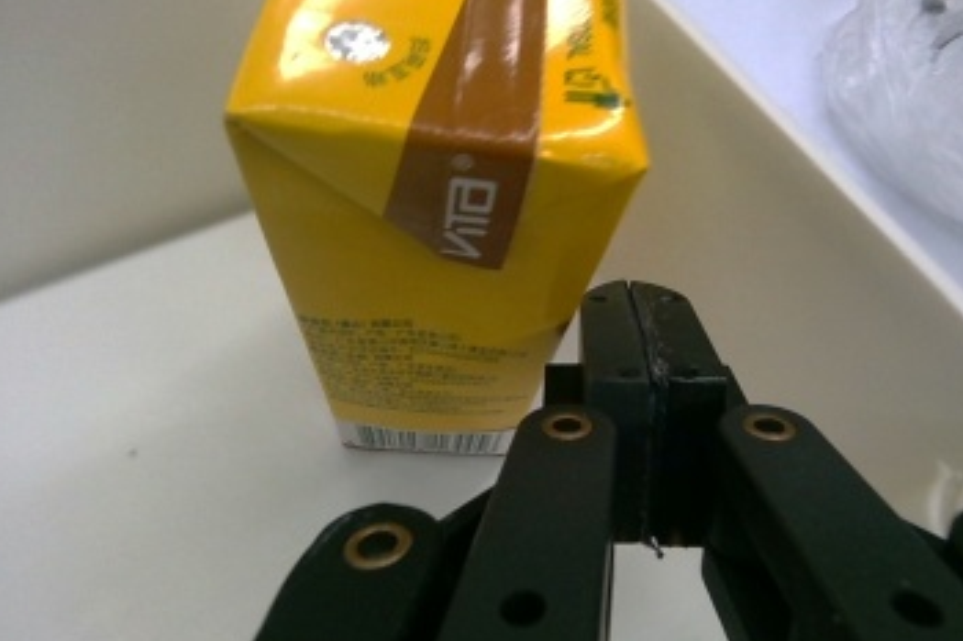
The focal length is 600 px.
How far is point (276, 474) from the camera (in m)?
0.140
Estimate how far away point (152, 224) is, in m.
0.156
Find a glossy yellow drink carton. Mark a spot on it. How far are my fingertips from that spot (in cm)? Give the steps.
Where the fingertips would meet: at (622, 335), depth: about 11.2 cm
Glossy yellow drink carton: at (441, 213), depth: about 6.4 cm
Forward = object depth - fingertip depth = 6.4 - 11.2 = -4.8 cm
Right of the fingertips: about -2.4 cm
Down from the fingertips: about -1.4 cm
Straight-line distance = sqrt(forward^2 + right^2 + down^2) = sqrt((-4.8)^2 + (-2.4)^2 + (-1.4)^2) = 5.5 cm
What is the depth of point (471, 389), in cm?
10.8
